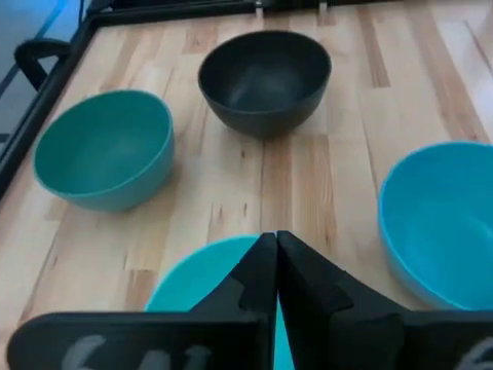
**The black bowl at column 265, row 71 — how wide is it in reality in cm? Digits only.**
14.6

**In three-dimensional space, how far apart are the teal bowl at column 103, row 153 and the cyan bowl at column 472, row 200 in cm? Digits only.**
39.8

**Before the grasp: does the teal bowl at column 103, row 153 fit within a 11 centimetres grip aperture? Yes or no?**
No.

**Estimate depth: the teal bowl at column 103, row 153. Answer in cm. Digits only.**
40.5

**Of the cyan bowl at column 472, row 200 and the black bowl at column 265, row 71, which lies nearer to the camera?**
cyan bowl

